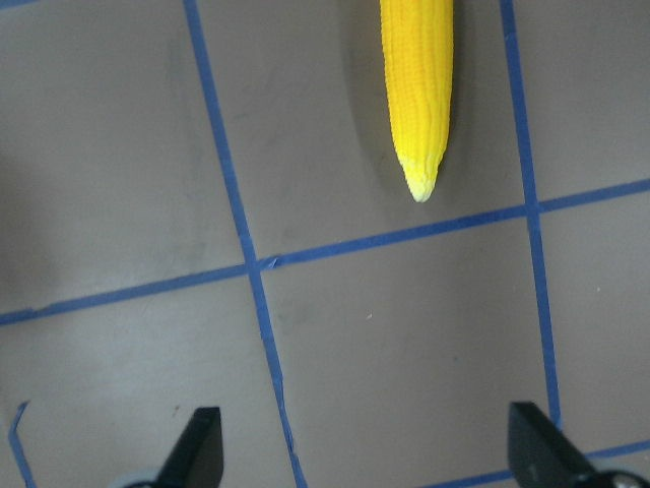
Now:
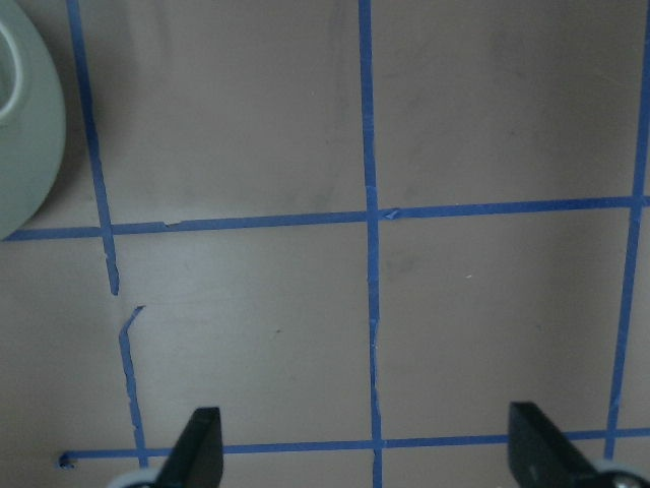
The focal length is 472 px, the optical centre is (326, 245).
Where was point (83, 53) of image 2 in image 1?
out of view
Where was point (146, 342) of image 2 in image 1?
[38, 439]
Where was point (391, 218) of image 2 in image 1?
[273, 266]
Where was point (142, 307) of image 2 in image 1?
[27, 403]
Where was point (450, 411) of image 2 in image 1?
[381, 464]
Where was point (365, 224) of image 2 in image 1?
[246, 277]
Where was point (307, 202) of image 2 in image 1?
[180, 264]
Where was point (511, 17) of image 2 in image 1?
[355, 39]
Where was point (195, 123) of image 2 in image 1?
[45, 200]
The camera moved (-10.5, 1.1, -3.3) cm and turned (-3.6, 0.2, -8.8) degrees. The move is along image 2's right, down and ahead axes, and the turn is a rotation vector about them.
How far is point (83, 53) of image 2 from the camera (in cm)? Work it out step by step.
Same point in image 1: out of view, so can't triangulate
Depth by eye ≈ 39.5 cm
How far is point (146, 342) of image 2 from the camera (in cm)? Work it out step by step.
Same point in image 1: (38, 439)
Lens distortion: small
With the camera's turn undone = (38, 439) rotated by (3.6, -0.2, 8.8) degrees = (18, 361)
Shift in x = 18 - 146 = -128 px
Pixels from centre = 18 - 326 = -308 px
Depth = (focal length · move right - pixels from centre · move ahead) / shift = (472 · (-10.5) - (-308) · (-3.3)) / (-128) = (-4956 - 1016.4) / (-128) = -5972.4 / (-128) = 46.7 cm
